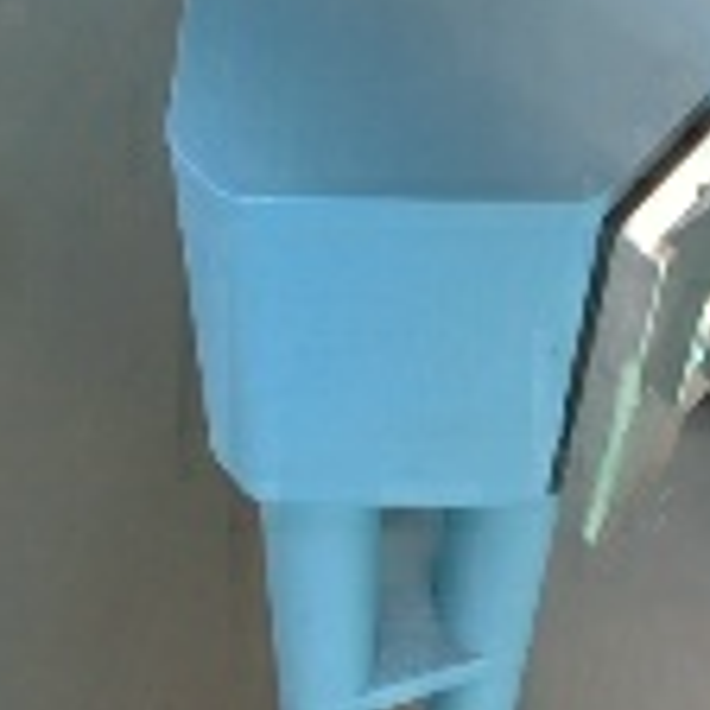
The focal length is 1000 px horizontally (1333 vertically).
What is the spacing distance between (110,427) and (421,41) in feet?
0.827

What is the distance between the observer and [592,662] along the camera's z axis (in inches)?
15.73

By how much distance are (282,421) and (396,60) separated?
0.135 feet

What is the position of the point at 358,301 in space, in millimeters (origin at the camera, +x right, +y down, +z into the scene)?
(0, -5, 132)

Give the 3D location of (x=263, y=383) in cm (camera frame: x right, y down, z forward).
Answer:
(-1.3, 0.3, 14.1)

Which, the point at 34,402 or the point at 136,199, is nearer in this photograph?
the point at 34,402

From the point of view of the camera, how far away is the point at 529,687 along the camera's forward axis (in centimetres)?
39.6

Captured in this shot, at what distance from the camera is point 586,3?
14.1 centimetres

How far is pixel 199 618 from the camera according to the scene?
37.2 centimetres

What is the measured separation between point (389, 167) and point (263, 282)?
0.065 ft

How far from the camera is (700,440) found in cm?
45.3

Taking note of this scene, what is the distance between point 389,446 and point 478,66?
0.139ft

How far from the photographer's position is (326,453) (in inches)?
5.84

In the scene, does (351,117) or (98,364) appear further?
(98,364)

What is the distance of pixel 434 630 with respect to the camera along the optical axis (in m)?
0.197

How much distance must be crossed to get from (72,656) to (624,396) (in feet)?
0.820

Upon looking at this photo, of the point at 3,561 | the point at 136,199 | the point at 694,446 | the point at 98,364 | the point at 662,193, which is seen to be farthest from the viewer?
the point at 694,446

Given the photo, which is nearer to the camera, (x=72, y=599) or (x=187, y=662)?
(x=72, y=599)

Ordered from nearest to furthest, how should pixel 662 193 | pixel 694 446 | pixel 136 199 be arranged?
pixel 662 193 < pixel 136 199 < pixel 694 446

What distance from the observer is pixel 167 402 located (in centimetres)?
38.1

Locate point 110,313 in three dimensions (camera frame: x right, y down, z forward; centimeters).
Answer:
(-9.0, -1.1, 37.2)

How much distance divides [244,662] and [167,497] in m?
0.057

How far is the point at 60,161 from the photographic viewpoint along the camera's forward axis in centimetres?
36.8
